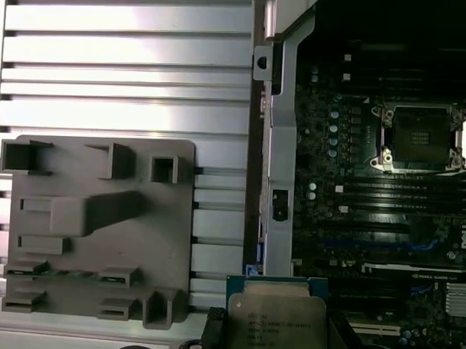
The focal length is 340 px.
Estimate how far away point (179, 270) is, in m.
0.376
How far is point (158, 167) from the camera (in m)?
0.356
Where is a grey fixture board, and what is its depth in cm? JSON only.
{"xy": [101, 205], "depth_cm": 27.8}
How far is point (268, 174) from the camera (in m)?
0.211
